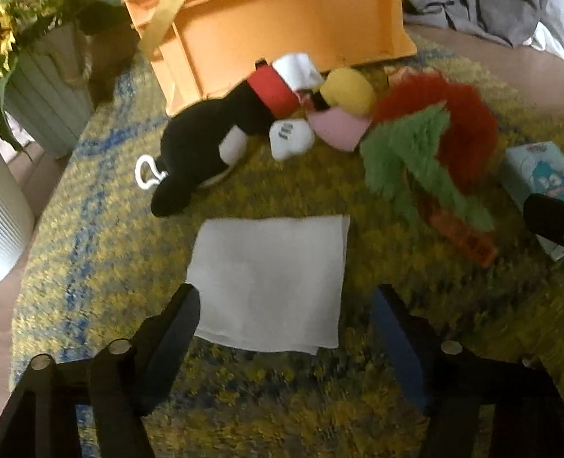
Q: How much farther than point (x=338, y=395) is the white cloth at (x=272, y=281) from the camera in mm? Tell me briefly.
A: Roughly 32 millimetres.
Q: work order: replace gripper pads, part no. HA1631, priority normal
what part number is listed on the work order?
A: the part number listed is HA1631.
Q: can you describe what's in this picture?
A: a robot gripper is over a yellow and blue woven rug with a folded white cloth, some plush toys and an orange bin on it.
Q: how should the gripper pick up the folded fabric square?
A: gently pinch it by an edge
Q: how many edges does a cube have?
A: a cube has 12 edges.
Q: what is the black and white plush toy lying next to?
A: it's lying next to the orange plastic bin.
